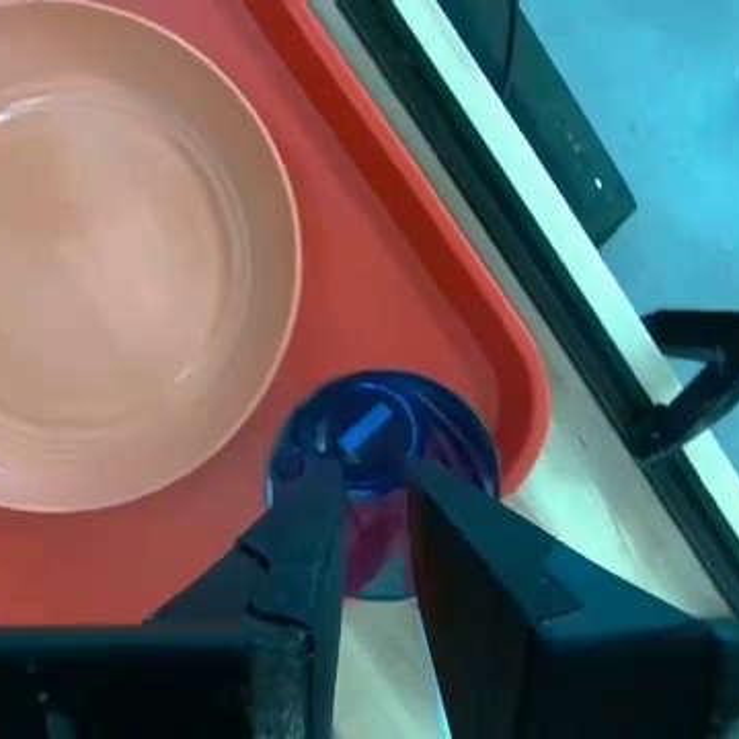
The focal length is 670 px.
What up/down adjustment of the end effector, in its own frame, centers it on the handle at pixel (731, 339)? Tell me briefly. The gripper should go 0.050 m down.
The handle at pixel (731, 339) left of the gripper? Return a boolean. False
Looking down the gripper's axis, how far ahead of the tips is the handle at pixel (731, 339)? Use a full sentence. Projected onto the approach axis, the distance from the fingertips to the handle at pixel (731, 339) comes to 0.232 m.
